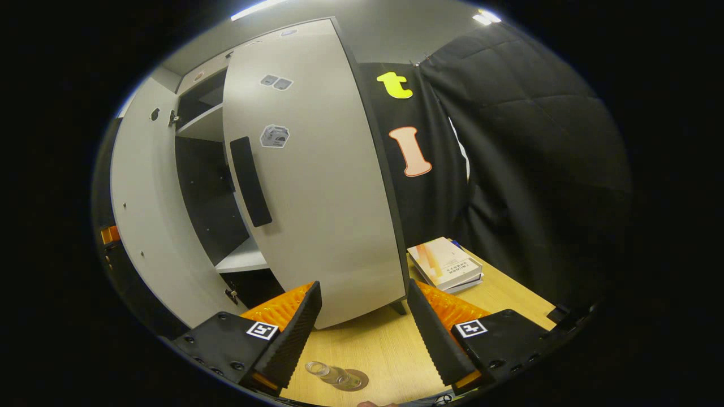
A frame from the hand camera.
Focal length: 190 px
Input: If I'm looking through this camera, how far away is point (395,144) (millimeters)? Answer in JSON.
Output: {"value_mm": 851}
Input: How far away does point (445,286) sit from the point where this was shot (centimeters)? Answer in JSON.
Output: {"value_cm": 45.8}
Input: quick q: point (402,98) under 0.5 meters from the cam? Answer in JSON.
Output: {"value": false}
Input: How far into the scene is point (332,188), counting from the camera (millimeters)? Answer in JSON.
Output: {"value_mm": 297}
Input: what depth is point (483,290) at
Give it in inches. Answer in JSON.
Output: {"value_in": 17.4}
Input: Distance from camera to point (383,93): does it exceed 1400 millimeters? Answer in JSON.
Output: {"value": false}
